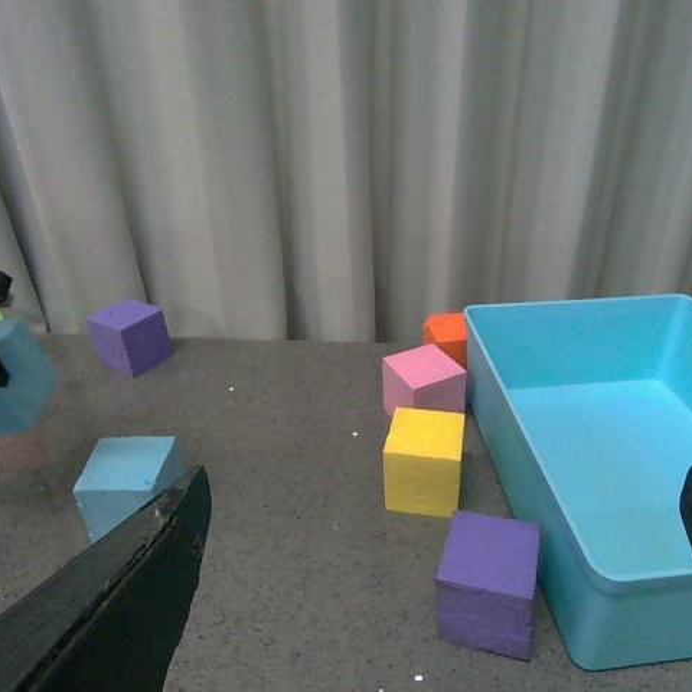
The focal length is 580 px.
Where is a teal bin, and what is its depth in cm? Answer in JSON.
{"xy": [603, 397], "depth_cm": 60.8}
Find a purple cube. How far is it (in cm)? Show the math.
Location: (488, 570)
Endpoints: (477, 650), (500, 518)
Size in the image = √((500 - 477)² + (650 - 518)²) = 134 px
True size ≈ 8.3 cm
Depth = focal length · true size / size in the image = 580 · 8.3 / 134 = 35.9 cm
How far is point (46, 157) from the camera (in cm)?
59.9
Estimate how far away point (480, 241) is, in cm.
69.1
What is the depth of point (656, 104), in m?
0.60
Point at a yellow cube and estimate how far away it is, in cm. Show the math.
Location: (423, 450)
Endpoints: (418, 513), (426, 409)
Size in the image = √((426 - 418)² + (513 - 409)²) = 104 px
True size ≈ 8.3 cm
Depth = focal length · true size / size in the image = 580 · 8.3 / 104 = 46.3 cm
